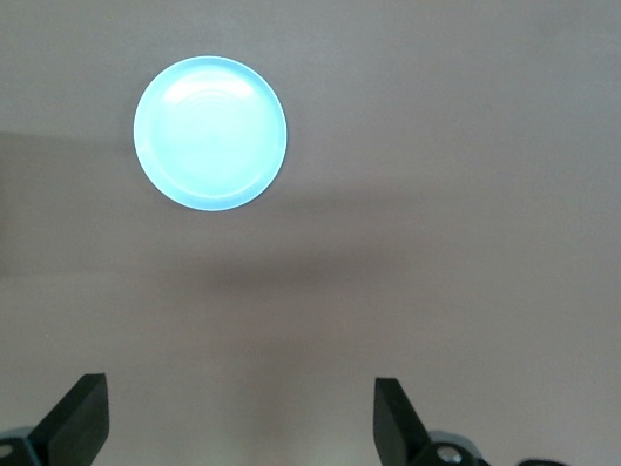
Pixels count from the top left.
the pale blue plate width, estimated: 18 centimetres
